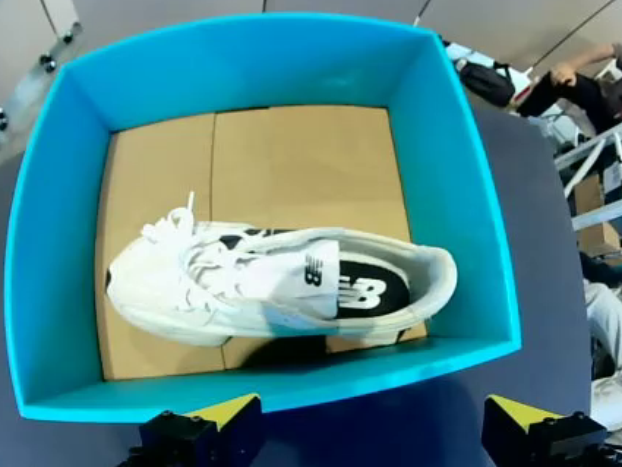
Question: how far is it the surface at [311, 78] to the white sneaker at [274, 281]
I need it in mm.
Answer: 231

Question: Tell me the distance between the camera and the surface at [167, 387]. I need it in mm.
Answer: 201

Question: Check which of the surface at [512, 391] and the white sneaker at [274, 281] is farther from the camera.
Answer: surface at [512, 391]

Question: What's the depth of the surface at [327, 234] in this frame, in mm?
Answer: 214

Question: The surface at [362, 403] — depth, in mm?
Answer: 272

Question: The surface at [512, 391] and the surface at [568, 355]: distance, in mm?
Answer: 132

